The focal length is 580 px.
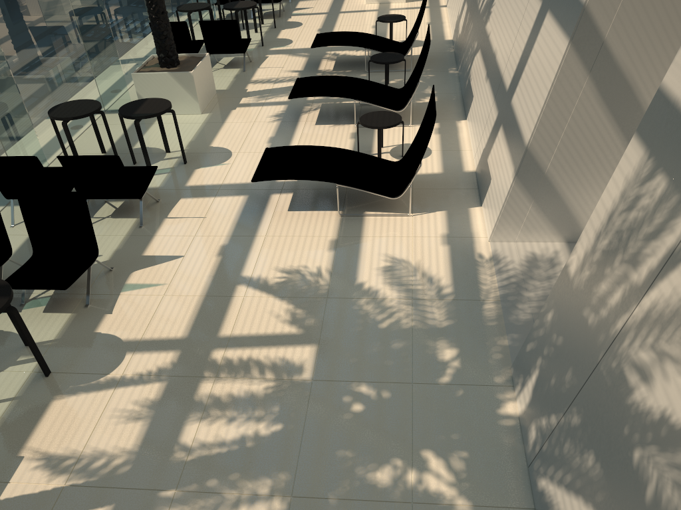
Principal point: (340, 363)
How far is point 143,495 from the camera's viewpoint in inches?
159

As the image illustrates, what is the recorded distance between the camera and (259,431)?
4.41 metres

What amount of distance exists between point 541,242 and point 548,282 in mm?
734

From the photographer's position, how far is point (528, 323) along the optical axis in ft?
17.0

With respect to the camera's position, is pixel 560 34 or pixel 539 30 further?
pixel 539 30

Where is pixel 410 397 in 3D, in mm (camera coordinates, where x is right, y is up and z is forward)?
(557, -276, 4599)

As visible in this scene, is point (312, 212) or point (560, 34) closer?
point (560, 34)

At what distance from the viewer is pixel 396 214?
21.9 ft

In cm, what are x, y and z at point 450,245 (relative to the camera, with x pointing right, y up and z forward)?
(118, 126, 619)

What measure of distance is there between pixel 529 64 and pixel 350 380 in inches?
152

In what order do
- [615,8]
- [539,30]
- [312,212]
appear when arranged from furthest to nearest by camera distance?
[312,212] → [539,30] → [615,8]

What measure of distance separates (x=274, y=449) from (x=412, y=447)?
101 centimetres

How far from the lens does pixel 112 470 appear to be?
4.21 m

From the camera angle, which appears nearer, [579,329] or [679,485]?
[679,485]

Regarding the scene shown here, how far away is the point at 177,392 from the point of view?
476 centimetres

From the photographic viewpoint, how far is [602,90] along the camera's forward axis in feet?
16.7

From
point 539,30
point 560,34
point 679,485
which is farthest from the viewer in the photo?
point 539,30

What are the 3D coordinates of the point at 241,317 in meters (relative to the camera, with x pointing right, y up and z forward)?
(-0.94, 0.43, 5.46)

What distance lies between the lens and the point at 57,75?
839cm

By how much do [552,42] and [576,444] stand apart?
3938mm

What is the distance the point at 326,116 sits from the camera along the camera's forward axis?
9.09 m

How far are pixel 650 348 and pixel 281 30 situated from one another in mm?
12899

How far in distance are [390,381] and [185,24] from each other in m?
9.10
